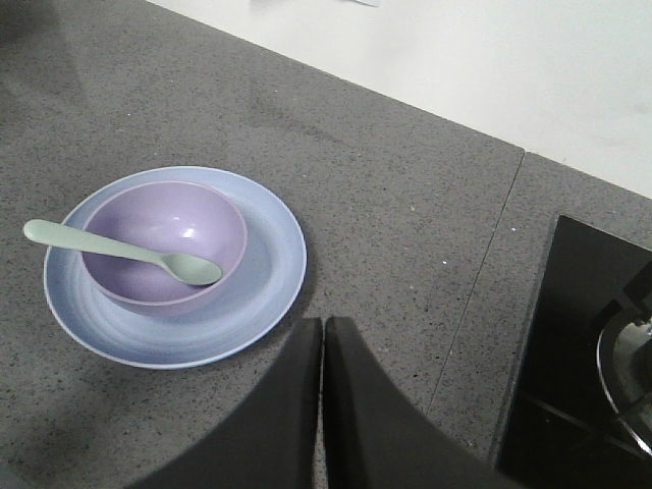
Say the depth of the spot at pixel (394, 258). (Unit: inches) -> 19.9 inches
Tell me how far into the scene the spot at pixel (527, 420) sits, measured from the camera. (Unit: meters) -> 0.401 meters
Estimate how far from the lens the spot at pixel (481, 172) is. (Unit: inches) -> 24.2 inches
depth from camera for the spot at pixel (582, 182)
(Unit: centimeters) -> 62.3 centimeters
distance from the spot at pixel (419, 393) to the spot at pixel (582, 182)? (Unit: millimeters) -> 370 millimeters
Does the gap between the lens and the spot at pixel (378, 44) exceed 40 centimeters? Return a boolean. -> true
